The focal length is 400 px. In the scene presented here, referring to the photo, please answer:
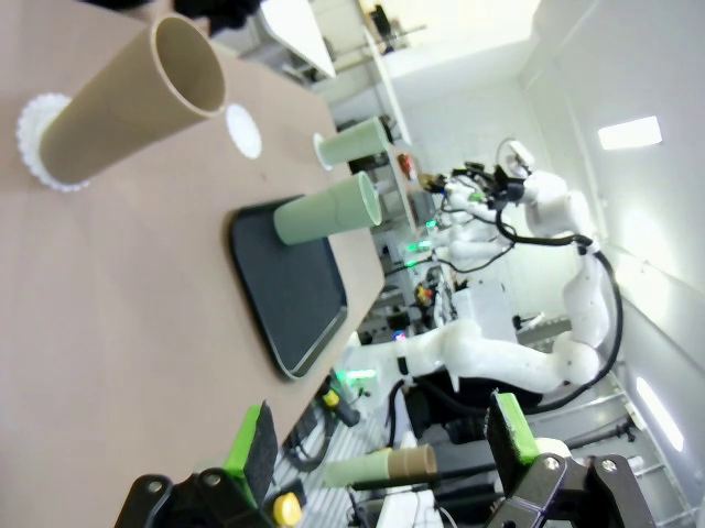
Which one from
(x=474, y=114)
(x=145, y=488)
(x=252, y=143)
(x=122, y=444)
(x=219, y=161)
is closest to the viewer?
(x=145, y=488)

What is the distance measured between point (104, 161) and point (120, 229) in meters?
0.089

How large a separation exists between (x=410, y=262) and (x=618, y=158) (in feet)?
7.674

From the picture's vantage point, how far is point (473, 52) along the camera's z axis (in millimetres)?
3526

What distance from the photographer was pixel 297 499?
692mm

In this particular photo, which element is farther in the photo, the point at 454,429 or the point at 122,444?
the point at 454,429

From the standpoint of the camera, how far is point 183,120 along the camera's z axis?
24.0 centimetres

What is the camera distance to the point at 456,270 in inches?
100.96

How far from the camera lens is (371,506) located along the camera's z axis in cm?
84.4

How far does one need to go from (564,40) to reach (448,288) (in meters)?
2.688

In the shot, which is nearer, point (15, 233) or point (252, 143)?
point (15, 233)

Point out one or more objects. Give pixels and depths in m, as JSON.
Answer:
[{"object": "tan cup", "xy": [127, 99], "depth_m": 0.217}]

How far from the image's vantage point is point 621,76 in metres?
2.421

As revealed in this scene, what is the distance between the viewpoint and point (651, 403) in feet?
10.449

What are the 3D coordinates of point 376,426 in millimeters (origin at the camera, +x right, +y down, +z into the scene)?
(76, 503, 1226)

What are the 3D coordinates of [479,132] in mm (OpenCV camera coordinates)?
(1537, -1670, 4497)

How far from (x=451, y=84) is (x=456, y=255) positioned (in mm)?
2661

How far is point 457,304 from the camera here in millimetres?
2683
